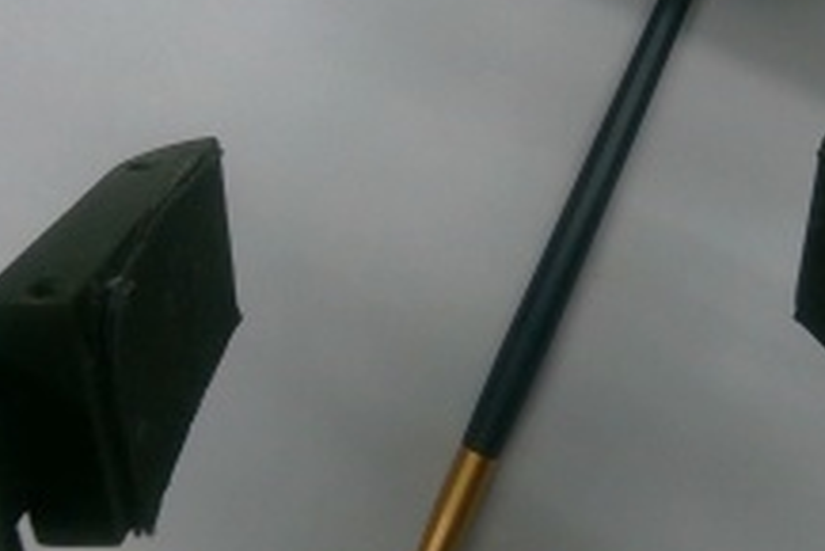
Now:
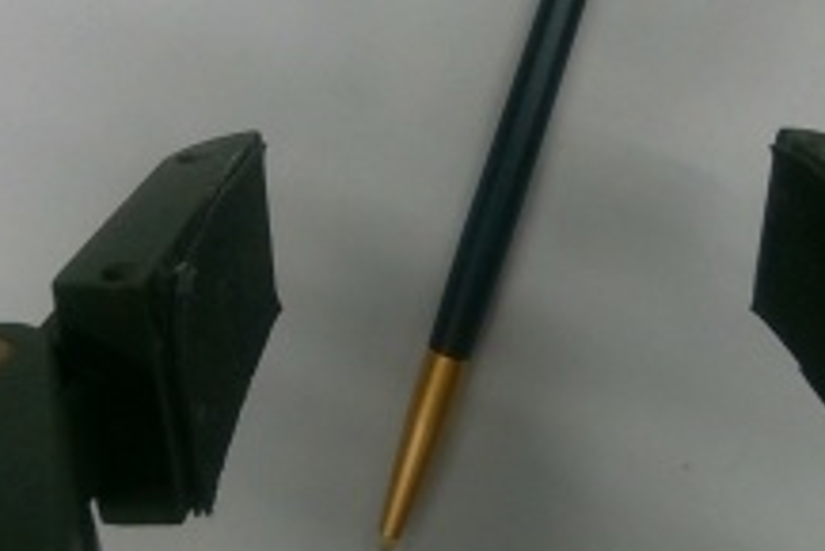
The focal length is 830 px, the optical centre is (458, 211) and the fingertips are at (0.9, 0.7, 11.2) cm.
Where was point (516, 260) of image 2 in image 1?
[561, 352]
